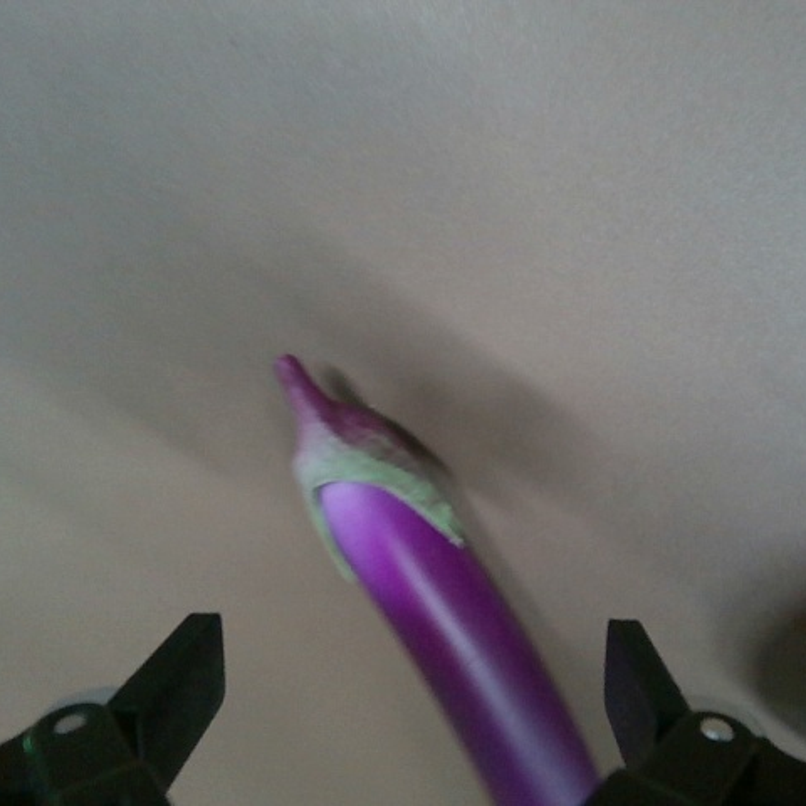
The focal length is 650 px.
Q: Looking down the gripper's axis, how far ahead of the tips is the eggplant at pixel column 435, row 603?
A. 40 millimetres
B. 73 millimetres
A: A. 40 millimetres
